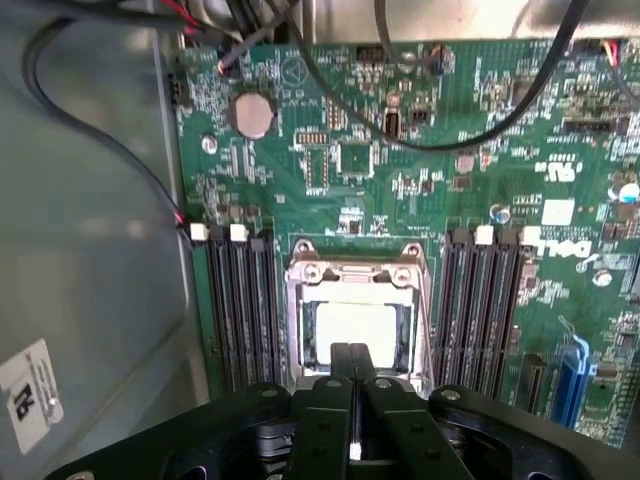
| depth to the spot at <505, 374> | 219mm |
| the green motherboard near <450, 151> depth from viewpoint | 171mm |
| nearest pick (the spot at <510, 433>, the spot at <402, 348>) | the spot at <510, 433> |
| which farther the spot at <256, 410> or the spot at <606, 426> | the spot at <606, 426> |
| the spot at <251, 175> depth from viewpoint | 201mm |
| distance from camera to the spot at <508, 105> | 175mm |
| Distance (the spot at <508, 105>, the spot at <510, 433>) | 143mm |
| distance from the green motherboard near <450, 151> to the spot at <505, 374> | 132mm |
